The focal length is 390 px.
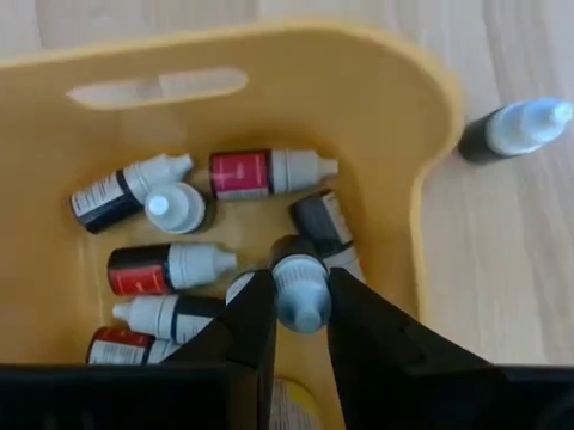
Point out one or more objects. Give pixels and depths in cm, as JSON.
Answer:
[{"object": "white-capped bottle", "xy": [300, 293], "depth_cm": 9.4}]

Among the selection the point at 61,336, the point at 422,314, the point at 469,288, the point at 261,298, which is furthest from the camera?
the point at 469,288

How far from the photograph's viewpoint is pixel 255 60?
0.098 metres

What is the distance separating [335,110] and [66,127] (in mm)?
87

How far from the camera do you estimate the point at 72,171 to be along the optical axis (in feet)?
0.472

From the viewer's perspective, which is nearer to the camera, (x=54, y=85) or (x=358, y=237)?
(x=54, y=85)

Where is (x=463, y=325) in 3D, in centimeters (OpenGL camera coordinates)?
(7.5, -4.7, -16.8)

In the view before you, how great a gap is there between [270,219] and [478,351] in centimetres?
10.6

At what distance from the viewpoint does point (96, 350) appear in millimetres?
142

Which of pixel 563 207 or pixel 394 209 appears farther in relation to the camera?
pixel 563 207

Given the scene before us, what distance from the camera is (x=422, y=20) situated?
0.168 m

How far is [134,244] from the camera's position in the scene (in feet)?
0.524

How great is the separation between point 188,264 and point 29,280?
0.189ft

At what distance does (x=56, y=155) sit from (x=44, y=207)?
0.071ft

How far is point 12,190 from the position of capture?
4.93 inches

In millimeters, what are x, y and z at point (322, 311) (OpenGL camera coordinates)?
(8, -23, -93)

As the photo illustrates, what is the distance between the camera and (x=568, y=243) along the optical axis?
0.559 feet

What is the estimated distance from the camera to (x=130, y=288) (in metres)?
0.145
